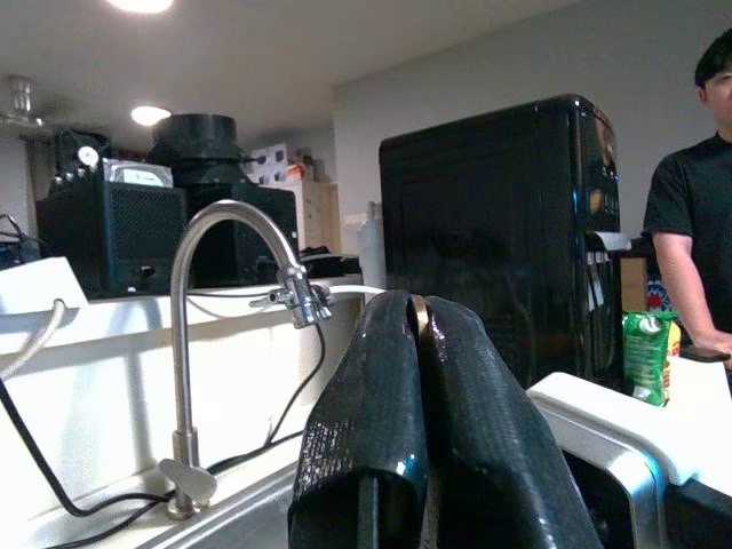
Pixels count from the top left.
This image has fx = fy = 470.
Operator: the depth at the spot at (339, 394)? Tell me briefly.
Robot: About 6.5 cm from the camera.
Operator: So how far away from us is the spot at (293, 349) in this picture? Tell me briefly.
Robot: Maybe 73.3 cm.
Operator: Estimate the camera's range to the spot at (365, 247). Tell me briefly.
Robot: Estimated at 74.3 cm.
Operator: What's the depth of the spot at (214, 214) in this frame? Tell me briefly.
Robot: Somewhere near 43.5 cm.
